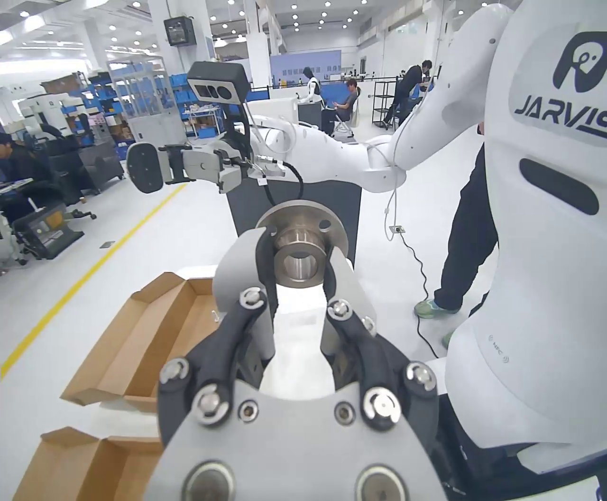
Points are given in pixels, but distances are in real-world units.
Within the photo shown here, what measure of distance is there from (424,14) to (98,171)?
8.088 meters

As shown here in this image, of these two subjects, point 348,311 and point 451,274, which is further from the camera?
point 451,274

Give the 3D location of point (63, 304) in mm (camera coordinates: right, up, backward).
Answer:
(-1874, -415, -1709)

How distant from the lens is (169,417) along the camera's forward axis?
61 millimetres

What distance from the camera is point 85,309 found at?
1.641m

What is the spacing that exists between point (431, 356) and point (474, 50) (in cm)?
133.8

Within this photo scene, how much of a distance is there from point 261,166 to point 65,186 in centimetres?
379.1

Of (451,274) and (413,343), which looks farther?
(413,343)

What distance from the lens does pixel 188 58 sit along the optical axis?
455.6cm

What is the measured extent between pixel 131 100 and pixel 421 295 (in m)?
6.215

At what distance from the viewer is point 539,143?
0.147m

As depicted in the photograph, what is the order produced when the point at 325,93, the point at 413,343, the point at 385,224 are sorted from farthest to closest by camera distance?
the point at 325,93
the point at 385,224
the point at 413,343

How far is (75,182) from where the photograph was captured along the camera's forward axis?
322.2 cm

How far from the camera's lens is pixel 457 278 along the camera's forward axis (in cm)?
112.5

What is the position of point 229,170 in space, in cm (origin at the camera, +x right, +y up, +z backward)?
(-7.7, 9.7, -26.3)

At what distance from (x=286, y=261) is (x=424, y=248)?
6.854 feet

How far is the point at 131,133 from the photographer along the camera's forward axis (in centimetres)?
484.1

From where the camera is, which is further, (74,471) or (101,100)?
(101,100)

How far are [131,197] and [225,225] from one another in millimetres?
2129

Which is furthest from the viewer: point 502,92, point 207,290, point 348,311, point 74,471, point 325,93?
point 325,93

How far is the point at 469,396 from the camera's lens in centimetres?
32.9

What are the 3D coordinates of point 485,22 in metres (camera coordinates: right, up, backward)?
(0.218, 0.266, -0.224)

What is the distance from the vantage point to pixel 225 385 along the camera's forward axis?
0.062 meters
